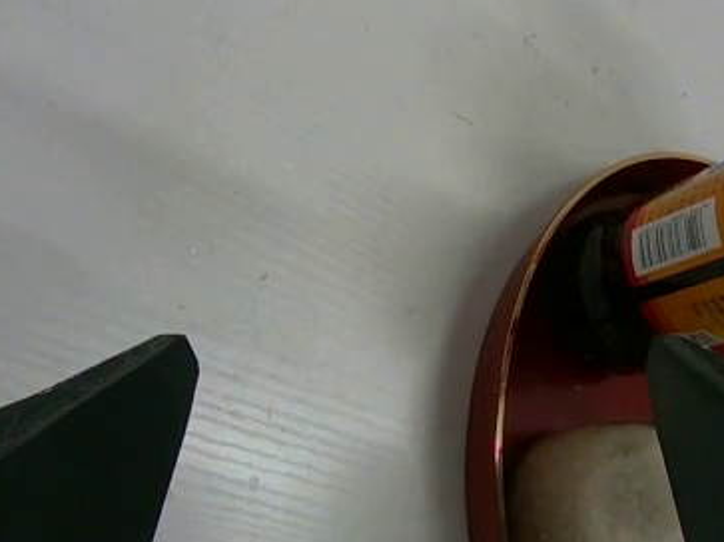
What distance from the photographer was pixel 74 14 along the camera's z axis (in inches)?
9.31

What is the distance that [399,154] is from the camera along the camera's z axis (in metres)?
0.288

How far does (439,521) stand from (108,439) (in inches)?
6.26

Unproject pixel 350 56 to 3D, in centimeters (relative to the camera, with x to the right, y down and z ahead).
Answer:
(-0.4, -7.9, 28.8)

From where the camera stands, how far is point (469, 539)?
0.257m

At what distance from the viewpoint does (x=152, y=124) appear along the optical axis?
0.240 m

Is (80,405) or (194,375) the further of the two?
(194,375)

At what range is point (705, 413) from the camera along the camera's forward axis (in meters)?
0.114

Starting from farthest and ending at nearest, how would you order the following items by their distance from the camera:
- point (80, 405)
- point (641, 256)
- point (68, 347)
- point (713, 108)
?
point (713, 108) > point (641, 256) > point (68, 347) > point (80, 405)

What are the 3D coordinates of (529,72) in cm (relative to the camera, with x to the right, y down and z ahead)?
(7.5, -8.9, 34.2)

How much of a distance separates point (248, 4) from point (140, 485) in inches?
7.44

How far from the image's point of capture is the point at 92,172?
0.226m

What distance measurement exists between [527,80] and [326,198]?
12.8cm

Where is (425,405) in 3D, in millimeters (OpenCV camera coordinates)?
(22, 46, 263)

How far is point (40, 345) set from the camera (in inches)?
8.13

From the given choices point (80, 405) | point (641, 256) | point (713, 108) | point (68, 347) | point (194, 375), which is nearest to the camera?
point (80, 405)

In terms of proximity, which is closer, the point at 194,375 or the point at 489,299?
the point at 194,375

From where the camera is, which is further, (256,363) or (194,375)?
(256,363)

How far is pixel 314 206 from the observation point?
262 millimetres

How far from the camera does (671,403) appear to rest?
131 millimetres

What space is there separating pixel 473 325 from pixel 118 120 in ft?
0.452

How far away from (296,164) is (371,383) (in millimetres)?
77

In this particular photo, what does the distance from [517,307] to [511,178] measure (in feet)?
0.250
